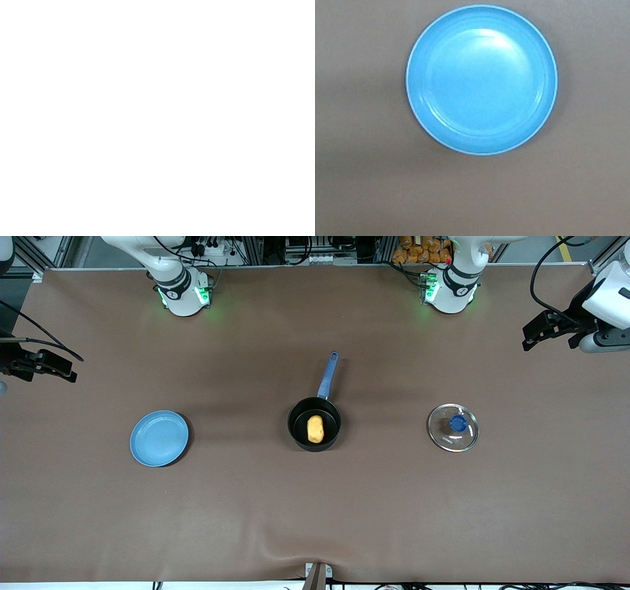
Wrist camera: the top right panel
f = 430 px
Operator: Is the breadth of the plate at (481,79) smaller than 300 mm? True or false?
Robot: true
